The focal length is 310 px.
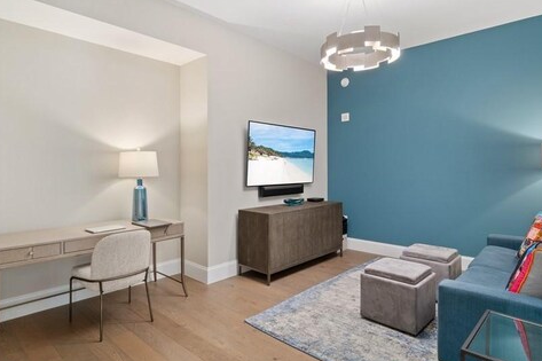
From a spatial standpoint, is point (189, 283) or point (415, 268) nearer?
point (415, 268)

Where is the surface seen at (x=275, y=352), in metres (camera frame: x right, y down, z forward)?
(0.03, 1.19, 2.18)

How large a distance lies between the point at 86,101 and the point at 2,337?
6.76 feet

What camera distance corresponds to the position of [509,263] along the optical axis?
8.75 feet

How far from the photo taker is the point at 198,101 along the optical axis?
348 cm

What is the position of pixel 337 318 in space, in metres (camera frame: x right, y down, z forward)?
(0.56, 1.16, 2.66)

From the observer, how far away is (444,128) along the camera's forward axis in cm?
405

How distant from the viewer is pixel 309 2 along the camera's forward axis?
10.1ft

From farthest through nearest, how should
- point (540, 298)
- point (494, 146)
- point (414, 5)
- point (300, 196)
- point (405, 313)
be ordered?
point (300, 196) > point (494, 146) > point (414, 5) > point (405, 313) > point (540, 298)

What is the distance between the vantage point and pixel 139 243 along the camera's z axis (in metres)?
2.46

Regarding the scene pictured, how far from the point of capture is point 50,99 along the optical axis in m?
2.75

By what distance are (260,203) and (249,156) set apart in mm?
660

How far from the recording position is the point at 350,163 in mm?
4901

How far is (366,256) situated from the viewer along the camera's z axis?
4550 millimetres

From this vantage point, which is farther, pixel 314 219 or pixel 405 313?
pixel 314 219

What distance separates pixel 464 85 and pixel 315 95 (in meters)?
1.98

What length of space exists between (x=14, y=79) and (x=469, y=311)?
3.69 metres

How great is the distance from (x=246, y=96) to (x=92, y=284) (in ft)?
8.43

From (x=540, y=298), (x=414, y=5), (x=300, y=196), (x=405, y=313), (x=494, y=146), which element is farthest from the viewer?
(x=300, y=196)

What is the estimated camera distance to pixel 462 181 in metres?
3.93

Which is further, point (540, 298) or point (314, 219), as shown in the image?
point (314, 219)

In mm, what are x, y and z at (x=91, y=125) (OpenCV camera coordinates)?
(-1760, -539, 2999)

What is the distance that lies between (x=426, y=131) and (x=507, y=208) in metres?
1.28
